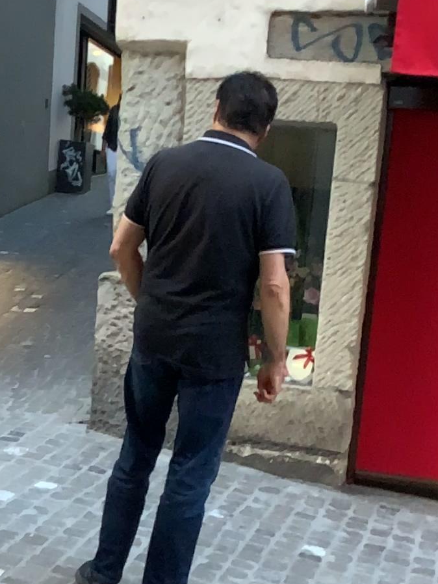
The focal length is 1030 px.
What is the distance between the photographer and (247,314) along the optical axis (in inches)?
119

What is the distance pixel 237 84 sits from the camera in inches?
120

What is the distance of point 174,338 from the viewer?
3.07m

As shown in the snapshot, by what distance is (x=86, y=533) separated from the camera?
3.93 metres

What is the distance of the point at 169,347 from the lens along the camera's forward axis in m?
3.09

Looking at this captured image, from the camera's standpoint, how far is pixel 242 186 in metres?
2.95

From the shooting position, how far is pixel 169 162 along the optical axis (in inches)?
119

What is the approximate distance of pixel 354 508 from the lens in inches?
186
